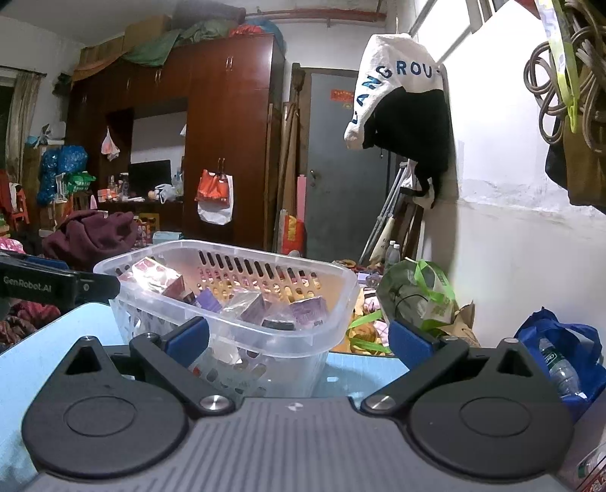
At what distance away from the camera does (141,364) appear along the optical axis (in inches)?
2.83

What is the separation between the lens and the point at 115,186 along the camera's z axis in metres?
2.60

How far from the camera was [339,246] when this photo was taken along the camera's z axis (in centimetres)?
267.7

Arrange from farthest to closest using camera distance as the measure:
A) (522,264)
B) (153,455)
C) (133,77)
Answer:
(133,77) → (522,264) → (153,455)

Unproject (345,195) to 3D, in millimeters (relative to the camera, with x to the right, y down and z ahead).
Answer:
(421, -531, 2580)

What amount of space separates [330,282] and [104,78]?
3523 millimetres

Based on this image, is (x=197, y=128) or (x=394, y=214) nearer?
(x=394, y=214)

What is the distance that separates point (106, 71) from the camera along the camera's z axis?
6.993ft

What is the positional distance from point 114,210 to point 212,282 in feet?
9.32

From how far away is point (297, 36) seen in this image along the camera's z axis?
2.40 metres

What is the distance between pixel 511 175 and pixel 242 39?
2.46 m

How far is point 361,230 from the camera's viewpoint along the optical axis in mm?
2630

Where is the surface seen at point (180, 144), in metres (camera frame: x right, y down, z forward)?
(-1.309, -1.175, 2.729)

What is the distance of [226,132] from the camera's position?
2230 millimetres

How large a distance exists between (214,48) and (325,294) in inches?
105.80

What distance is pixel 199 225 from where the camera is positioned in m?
2.44

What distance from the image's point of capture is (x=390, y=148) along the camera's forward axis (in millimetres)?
1106

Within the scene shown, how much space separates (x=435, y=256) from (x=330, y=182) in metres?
1.53

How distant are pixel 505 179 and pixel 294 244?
203.4cm

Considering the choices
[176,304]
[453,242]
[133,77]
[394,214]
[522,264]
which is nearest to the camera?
[176,304]

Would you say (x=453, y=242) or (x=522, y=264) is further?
(x=453, y=242)

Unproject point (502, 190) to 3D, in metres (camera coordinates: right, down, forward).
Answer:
(0.611, -0.187, 0.678)

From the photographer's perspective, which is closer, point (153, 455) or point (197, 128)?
point (153, 455)
